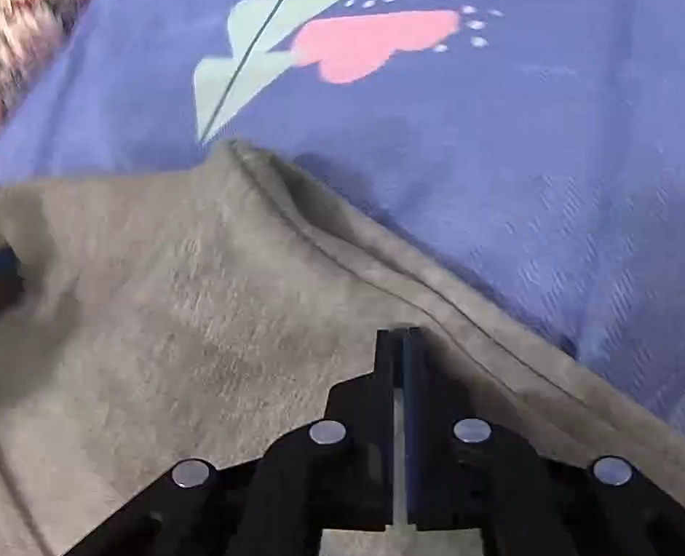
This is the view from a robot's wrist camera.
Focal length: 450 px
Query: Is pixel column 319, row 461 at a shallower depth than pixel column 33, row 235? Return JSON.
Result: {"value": true}
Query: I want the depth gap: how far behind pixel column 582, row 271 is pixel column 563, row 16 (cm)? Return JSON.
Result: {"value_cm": 3.0}
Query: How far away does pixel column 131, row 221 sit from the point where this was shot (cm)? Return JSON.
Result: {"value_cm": 18.6}
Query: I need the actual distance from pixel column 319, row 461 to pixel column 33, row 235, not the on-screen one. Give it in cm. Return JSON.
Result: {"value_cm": 23.5}
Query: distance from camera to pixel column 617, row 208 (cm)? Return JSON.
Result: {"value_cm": 12.2}
